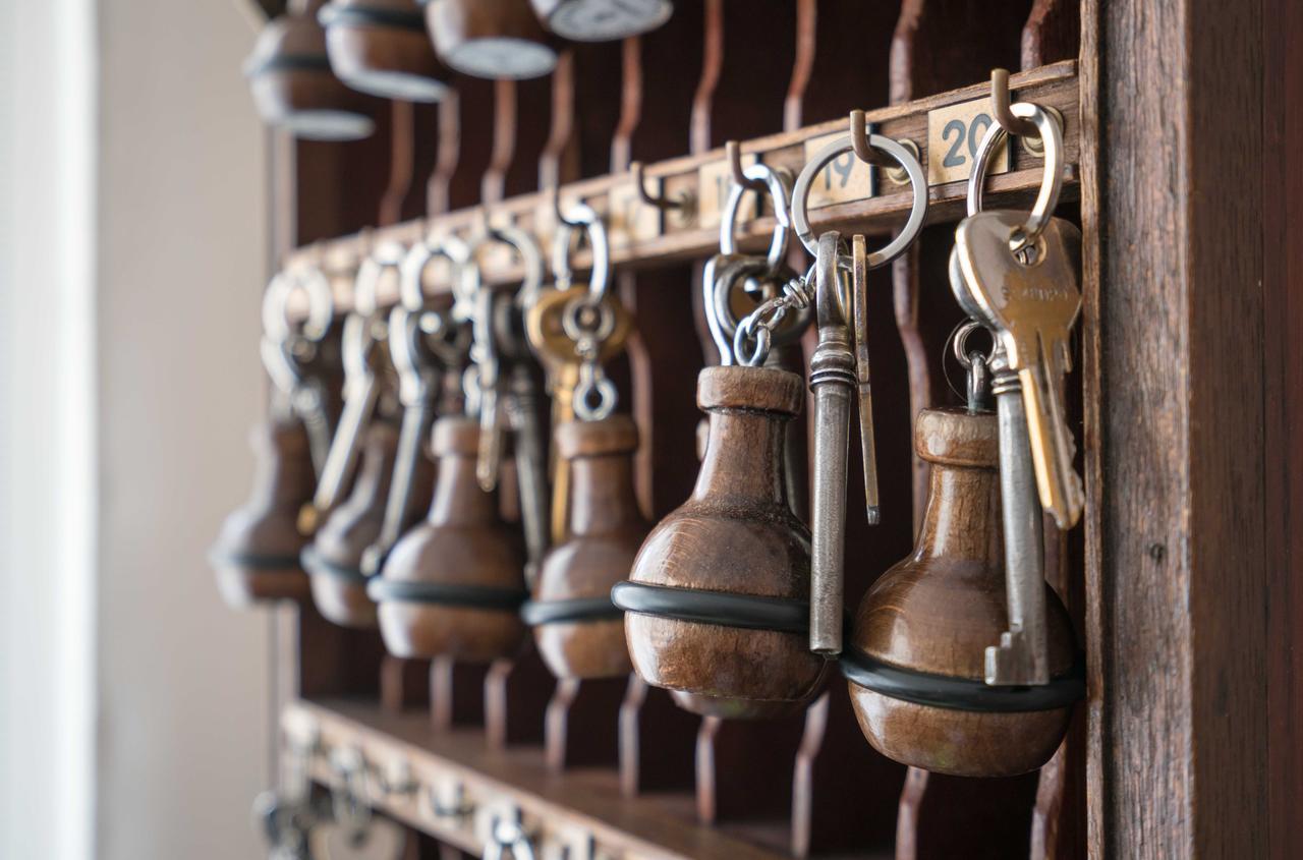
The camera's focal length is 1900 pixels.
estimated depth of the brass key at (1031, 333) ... 37 centimetres.
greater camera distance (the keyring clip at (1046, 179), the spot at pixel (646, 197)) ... The spot at pixel (646, 197).
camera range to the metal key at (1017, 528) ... 37 centimetres.
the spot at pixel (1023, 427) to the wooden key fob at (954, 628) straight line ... 4 centimetres.
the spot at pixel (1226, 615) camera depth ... 38 centimetres.
